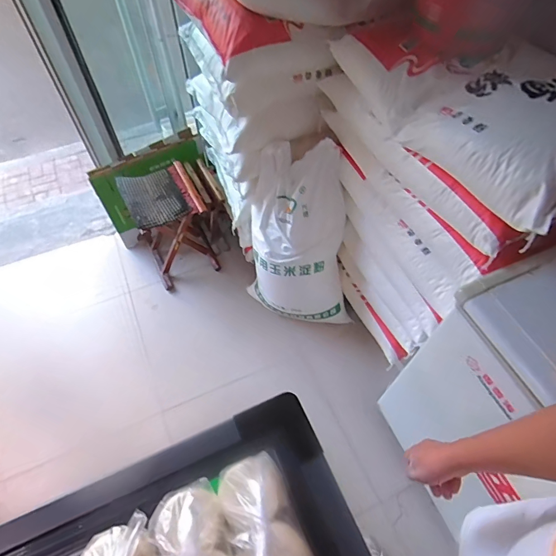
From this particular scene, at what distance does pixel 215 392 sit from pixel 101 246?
1.018 metres

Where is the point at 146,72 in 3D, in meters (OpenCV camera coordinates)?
(-0.763, -1.191, 2.217)

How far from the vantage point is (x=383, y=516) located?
129.3cm

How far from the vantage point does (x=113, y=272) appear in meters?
1.894

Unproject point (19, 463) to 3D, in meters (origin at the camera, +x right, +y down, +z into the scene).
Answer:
(-0.993, 0.712, 1.465)

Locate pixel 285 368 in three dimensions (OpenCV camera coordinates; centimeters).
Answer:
(3.3, 39.4, 165.8)

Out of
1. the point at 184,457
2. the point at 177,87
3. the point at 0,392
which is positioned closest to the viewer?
the point at 184,457

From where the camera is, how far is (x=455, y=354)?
3.391ft

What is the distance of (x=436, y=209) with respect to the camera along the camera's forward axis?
3.262ft

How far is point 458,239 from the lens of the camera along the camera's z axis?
0.958 metres

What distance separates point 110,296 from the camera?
5.944ft

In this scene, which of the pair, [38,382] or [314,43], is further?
[38,382]

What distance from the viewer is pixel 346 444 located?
57.10 inches

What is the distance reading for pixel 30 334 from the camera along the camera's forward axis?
169.5 cm

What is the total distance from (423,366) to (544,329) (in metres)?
0.410

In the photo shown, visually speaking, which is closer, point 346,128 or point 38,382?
point 346,128

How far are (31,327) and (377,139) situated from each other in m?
1.648

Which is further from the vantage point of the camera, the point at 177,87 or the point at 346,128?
the point at 177,87

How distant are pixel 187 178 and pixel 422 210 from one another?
1095 millimetres

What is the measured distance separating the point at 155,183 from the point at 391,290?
1099 millimetres

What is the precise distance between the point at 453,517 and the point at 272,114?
151.1 cm

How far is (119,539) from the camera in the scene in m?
0.521

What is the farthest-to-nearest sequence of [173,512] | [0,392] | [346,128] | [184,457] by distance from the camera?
[0,392] → [346,128] → [184,457] → [173,512]
